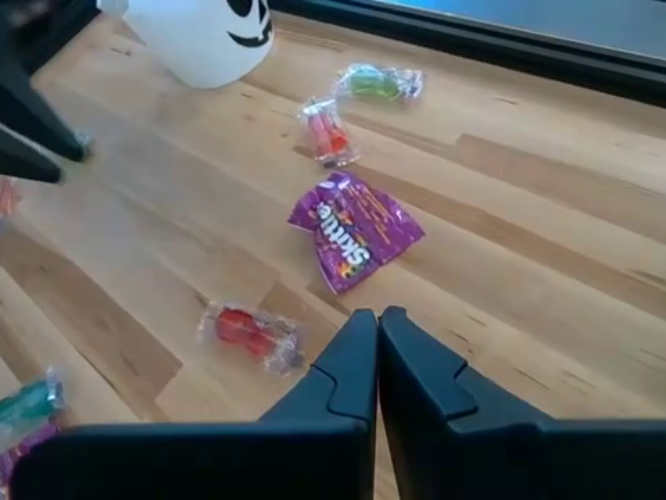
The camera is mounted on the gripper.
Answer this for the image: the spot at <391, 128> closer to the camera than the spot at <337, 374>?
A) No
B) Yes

A)

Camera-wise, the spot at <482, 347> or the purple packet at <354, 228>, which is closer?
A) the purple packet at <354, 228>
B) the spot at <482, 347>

B)

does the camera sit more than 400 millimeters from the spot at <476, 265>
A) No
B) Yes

A)

